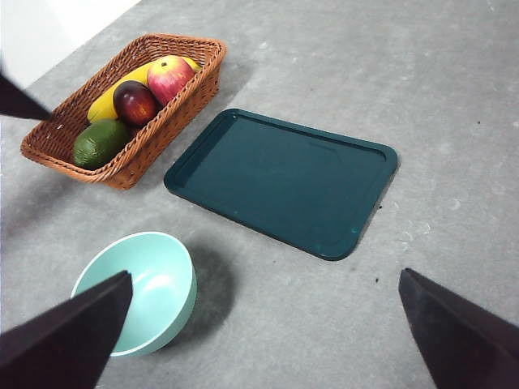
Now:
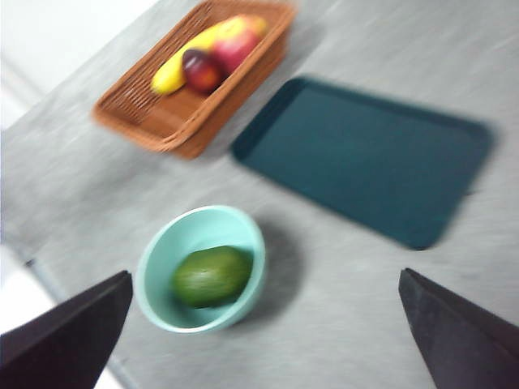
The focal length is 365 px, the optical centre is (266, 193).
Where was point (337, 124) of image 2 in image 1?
[264, 151]
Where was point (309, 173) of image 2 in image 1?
[239, 196]
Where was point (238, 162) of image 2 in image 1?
[172, 190]
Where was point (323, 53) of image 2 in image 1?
[251, 88]
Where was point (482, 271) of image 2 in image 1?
[390, 275]
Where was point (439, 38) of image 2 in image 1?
[350, 75]
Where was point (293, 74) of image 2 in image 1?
[227, 106]
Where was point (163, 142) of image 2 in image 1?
[93, 174]
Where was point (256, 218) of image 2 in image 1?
[190, 242]
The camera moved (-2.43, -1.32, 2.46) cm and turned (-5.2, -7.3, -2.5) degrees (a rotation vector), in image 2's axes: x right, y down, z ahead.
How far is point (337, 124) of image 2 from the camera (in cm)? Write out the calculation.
Same point in image 1: (264, 151)
Lens distortion: small
Without the rotation = (264, 151) rotated by (5.2, 7.3, 2.5) degrees = (314, 117)
Parallax in x = 314 − 337 = -23 px
Pixels from centre = 314 − 266 = 48 px
Depth = (focal length × move right − pixels from centre × move ahead) / parallax = (365 × (-2.43) − 48 × 2.46) / (-23) = (-886.95 − 118.08) / (-23) = -1005.03 / (-23) = 43.7 cm
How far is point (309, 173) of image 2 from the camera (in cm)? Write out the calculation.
Same point in image 1: (239, 196)
Lens distortion: small
Without the rotation = (239, 196) rotated by (5.2, 7.3, 2.5) degrees = (286, 163)
Parallax in x = 286 − 309 = -23 px
Pixels from centre = 286 − 266 = 20 px
Depth = (focal length × move right − pixels from centre × move ahead) / parallax = (365 × (-2.43) − 20 × 2.46) / (-23) = (-886.95 − 49.2) / (-23) = -936.15 / (-23) = 40.7 cm
